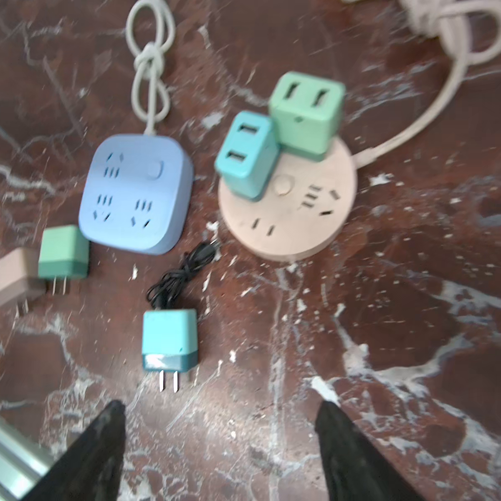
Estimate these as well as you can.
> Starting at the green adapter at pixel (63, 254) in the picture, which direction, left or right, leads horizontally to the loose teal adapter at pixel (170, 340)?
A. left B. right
B
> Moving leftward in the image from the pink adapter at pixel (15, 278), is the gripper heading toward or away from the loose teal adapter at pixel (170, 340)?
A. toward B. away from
B
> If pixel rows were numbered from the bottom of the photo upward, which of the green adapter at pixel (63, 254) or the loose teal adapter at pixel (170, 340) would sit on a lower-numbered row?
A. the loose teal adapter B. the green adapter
A
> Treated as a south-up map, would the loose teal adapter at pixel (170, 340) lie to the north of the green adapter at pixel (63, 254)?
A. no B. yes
B
